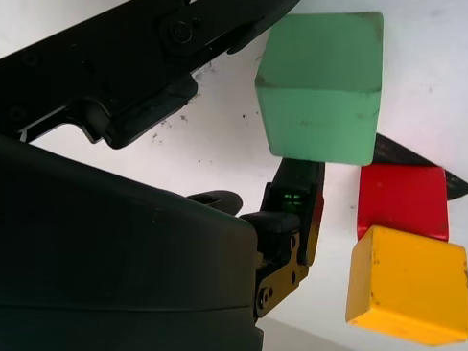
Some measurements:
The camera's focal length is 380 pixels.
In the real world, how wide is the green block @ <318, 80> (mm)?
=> 46 millimeters or so.
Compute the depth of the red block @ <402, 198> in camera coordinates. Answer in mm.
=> Its depth is about 224 millimeters.
